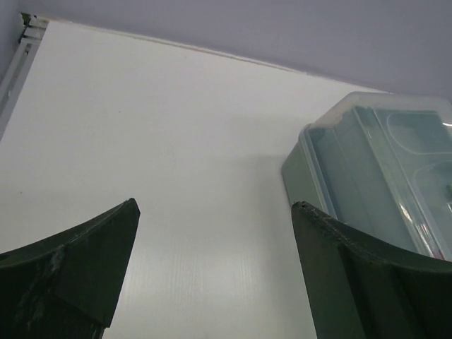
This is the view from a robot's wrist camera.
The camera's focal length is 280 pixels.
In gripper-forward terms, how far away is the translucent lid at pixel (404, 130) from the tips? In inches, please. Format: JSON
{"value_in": 7.7}
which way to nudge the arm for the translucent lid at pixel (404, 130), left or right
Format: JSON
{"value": "right"}
